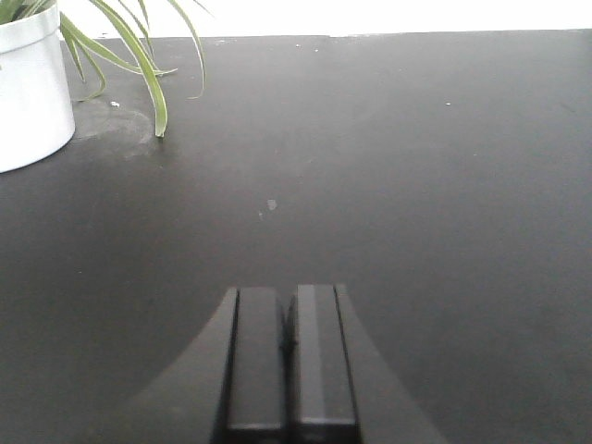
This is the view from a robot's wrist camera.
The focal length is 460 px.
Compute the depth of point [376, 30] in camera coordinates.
About 76.7 centimeters.

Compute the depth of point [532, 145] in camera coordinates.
About 44.2 centimeters.

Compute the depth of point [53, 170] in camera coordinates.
About 43.1 centimeters.

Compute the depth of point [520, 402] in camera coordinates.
About 23.3 centimeters.

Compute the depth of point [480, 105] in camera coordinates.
About 51.8 centimeters.

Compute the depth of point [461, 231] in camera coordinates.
About 34.2 centimeters.

